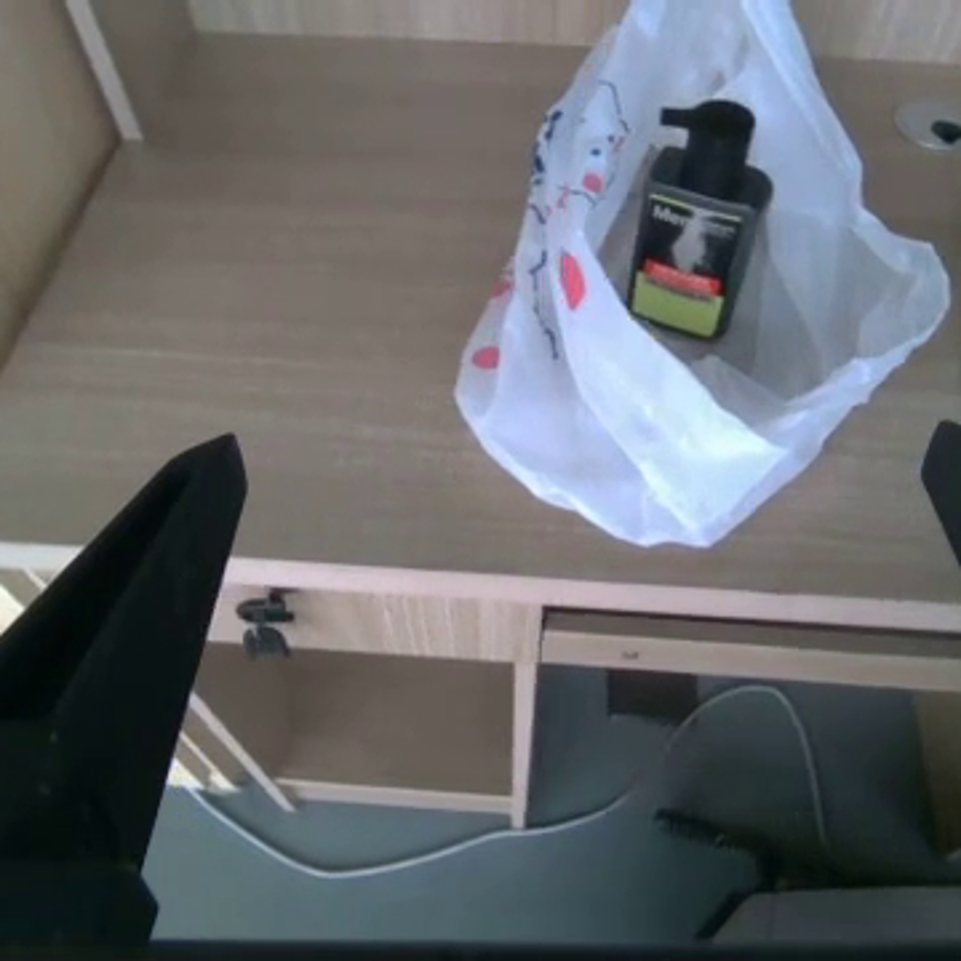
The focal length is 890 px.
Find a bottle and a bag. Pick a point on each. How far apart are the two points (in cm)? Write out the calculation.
Bottle: at (708, 190), depth ~ 43.8 cm
Bag: at (655, 431), depth ~ 39.2 cm
Difference across the image ~ 12.8 cm
Depth difference = 43.8 - 39.2 = 4.6 cm
Total distance = sqrt(difference across the image**2 + depth difference**2) = sqrt(12.8**2 + 4.6**2) = 13.6 cm
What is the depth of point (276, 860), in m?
1.026
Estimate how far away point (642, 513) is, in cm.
41.2
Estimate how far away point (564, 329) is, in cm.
42.0
